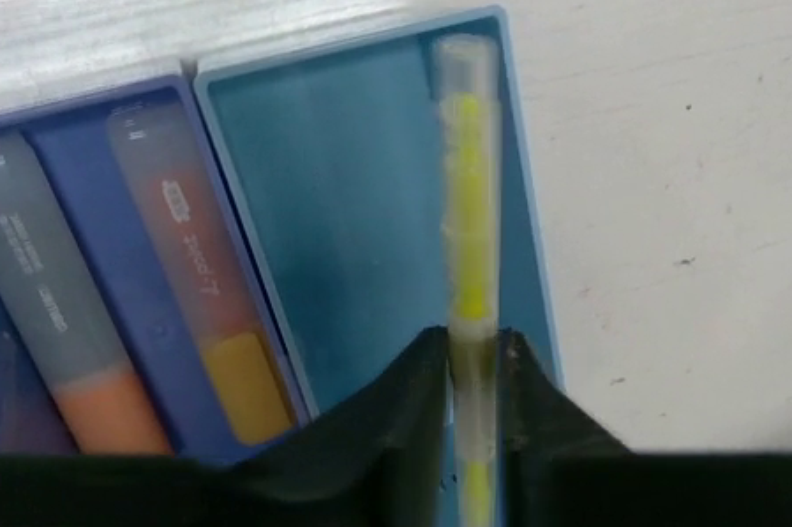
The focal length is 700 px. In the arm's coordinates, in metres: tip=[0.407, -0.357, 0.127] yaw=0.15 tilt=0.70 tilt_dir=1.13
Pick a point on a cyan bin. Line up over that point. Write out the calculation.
Cyan bin: at (336, 224)
Spot straight below the gripper: (471, 345)
Offset right in the picture ≈ -0.006 m
Offset up in the picture ≈ 0.002 m
Picture right, in the arm's axes = (cos(yaw), sin(yaw)) = (cos(0.15), sin(0.15)) = (0.989, 0.149)
Picture up, in the arm's axes = (-sin(yaw), cos(yaw)) = (-0.149, 0.989)
Move = offset right × picture right + offset up × picture up = -0.006 × (0.989, 0.149) + 0.002 × (-0.149, 0.989) = (-0.006, 0.001) m
Target = tip + move = (0.407, -0.357) + (-0.006, 0.001) = (0.401, -0.356) m
Distance to move = √((-0.006)² + 0.001²) = 0.006 m
Lined up to begin with (within 0.02 m)? 0.006 < 0.02, so yes
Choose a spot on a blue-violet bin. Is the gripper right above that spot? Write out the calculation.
Blue-violet bin: at (73, 154)
Spot straight below the gripper: (471, 345)
Offset right in the picture ≈ -0.081 m
Offset up in the picture ≈ 0.031 m
Picture right, in the arm's axes = (cos(yaw), sin(yaw)) = (cos(0.15), sin(0.15)) = (0.989, 0.149)
Picture up, in the arm's axes = (-sin(yaw), cos(yaw)) = (-0.149, 0.989)
Move = offset right × picture right + offset up × picture up = -0.081 × (0.989, 0.149) + 0.031 × (-0.149, 0.989) = (-0.085, 0.019) m
Target = tip + move = (0.407, -0.357) + (-0.085, 0.019) = (0.322, -0.338) m
Distance to move = √((-0.085)² + 0.019²) = 0.087 m
Lined up (within 0.02 m)? 0.087 ≥ 0.02, so no
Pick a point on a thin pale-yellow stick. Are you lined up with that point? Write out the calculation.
Thin pale-yellow stick: at (466, 171)
Spot straight below the gripper: (471, 345)
Offset right in the picture ≈ 0.000 m
Offset up in the picture ≈ 0.037 m
Picture right, in the arm's axes = (cos(yaw), sin(yaw)) = (cos(0.15), sin(0.15)) = (0.989, 0.149)
Picture up, in the arm's axes = (-sin(yaw), cos(yaw)) = (-0.149, 0.989)
Move = offset right × picture right + offset up × picture up = 0.000 × (0.989, 0.149) + 0.037 × (-0.149, 0.989) = (-0.006, 0.037) m
Target = tip + move = (0.407, -0.357) + (-0.006, 0.037) = (0.401, -0.320) m
Distance to move = √((-0.006)² + 0.037²) = 0.037 m
Lined up (within 0.02 m)? 0.037 ≥ 0.02, so no
